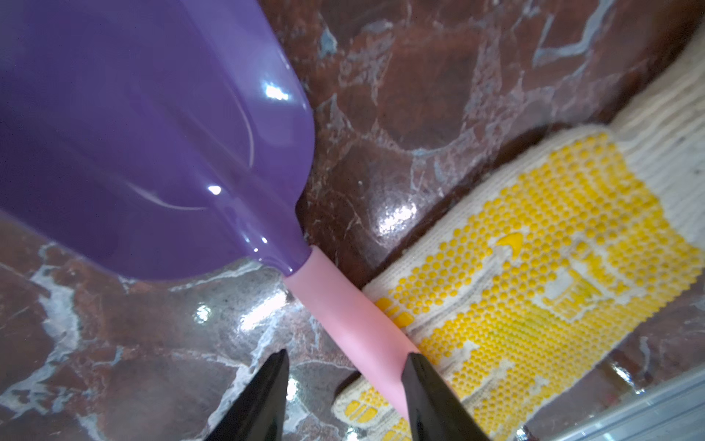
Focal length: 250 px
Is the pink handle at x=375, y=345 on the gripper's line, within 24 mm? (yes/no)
yes

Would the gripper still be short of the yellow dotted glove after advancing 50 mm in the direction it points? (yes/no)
no

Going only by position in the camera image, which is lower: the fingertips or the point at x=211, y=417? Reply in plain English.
In the camera image, the point at x=211, y=417 appears lower than the fingertips.

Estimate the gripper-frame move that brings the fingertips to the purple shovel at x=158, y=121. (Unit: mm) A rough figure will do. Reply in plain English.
54 mm left, 80 mm up and 13 mm forward.

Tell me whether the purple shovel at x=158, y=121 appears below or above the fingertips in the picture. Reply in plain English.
In the picture, the purple shovel at x=158, y=121 is above the fingertips.

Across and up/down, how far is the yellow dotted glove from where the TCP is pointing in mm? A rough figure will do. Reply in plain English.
Roughly 90 mm right and 33 mm up.

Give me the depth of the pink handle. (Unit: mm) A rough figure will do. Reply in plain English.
Roughly 95 mm from the viewpoint.

